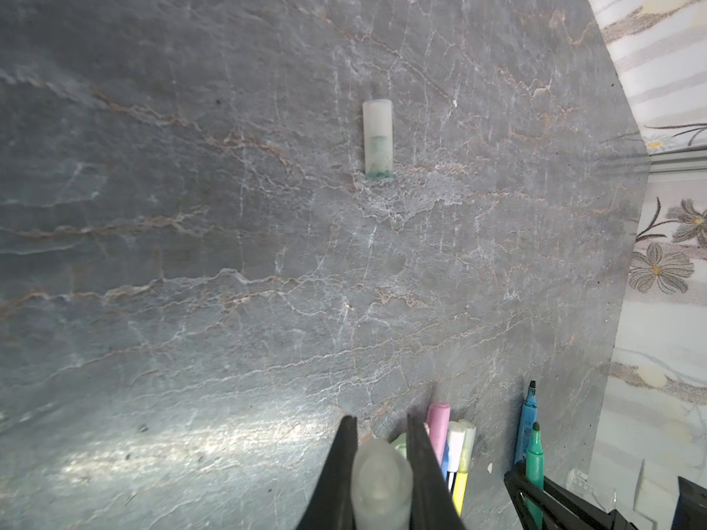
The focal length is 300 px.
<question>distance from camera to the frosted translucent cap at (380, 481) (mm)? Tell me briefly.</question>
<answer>I'd say 67 millimeters.</answer>
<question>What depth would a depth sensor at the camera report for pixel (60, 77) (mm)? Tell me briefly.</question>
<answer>Somewhere near 99 millimeters.</answer>
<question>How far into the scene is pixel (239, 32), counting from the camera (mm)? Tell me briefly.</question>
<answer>I'd estimate 122 millimeters.</answer>
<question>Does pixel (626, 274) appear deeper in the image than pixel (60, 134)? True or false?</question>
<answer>True.</answer>
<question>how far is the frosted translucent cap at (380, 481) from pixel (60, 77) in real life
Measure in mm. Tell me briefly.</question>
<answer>It comes to 141 millimeters.</answer>
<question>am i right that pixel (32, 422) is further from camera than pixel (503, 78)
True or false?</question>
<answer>False.</answer>
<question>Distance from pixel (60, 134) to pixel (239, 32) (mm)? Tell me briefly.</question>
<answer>Somewhere around 70 millimeters.</answer>
